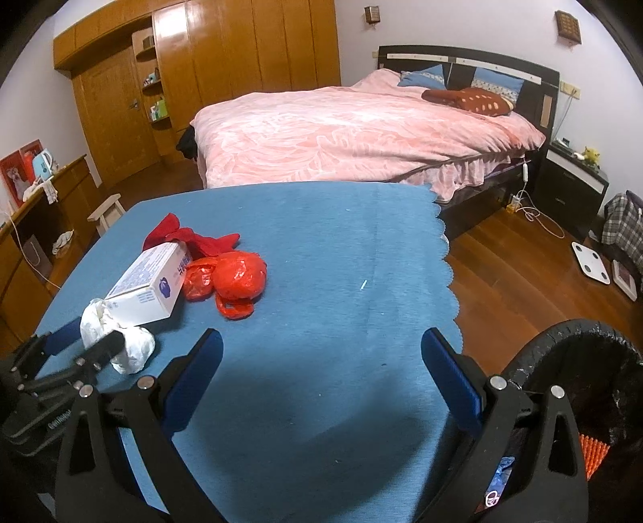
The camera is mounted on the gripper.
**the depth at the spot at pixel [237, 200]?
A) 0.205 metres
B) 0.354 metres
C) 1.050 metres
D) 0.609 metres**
B) 0.354 metres

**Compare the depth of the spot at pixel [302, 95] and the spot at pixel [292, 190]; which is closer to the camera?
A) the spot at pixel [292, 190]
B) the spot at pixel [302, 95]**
A) the spot at pixel [292, 190]

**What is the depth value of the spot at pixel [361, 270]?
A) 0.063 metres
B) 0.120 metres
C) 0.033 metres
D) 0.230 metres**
D) 0.230 metres

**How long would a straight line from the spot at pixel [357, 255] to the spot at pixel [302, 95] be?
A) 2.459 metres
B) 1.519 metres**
B) 1.519 metres

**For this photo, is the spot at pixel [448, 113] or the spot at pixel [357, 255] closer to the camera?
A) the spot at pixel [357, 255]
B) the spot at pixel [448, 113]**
A) the spot at pixel [357, 255]

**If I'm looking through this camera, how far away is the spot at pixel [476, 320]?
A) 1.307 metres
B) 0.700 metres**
B) 0.700 metres

